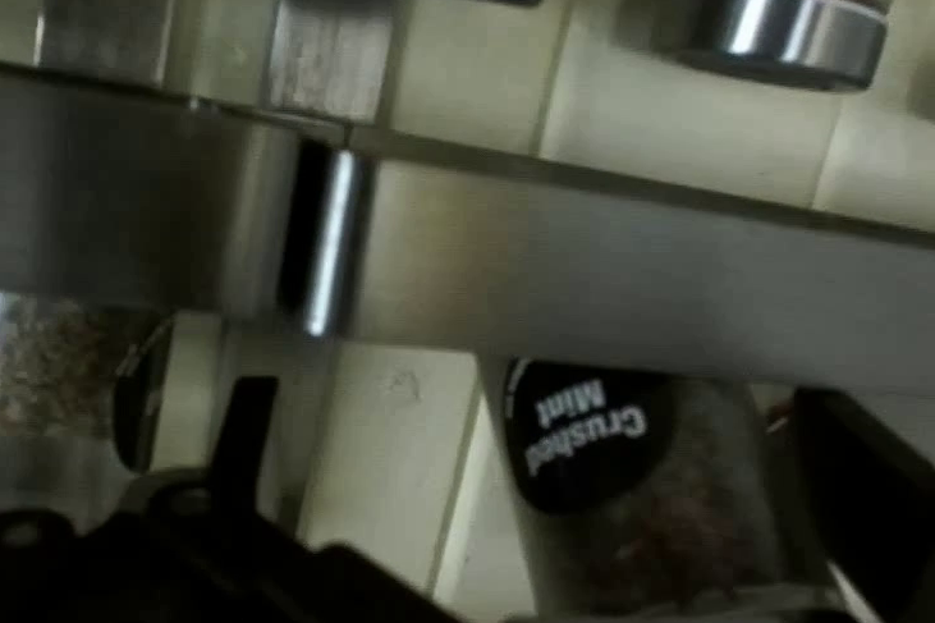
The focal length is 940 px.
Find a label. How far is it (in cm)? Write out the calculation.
Pixel: (585, 413)
Opposite edges: (504, 433), (667, 450)
Size in pixels = √((667 - 504)² + (450 - 433)²) = 164 px
Physical size ≈ 2.7 cm
Distance from the camera = focal length × physical size / size in pixels = 940 × 2.7 / 164 = 15.5 cm
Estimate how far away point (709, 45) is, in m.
0.184
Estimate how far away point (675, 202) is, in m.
0.136
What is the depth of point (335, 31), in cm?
19.3
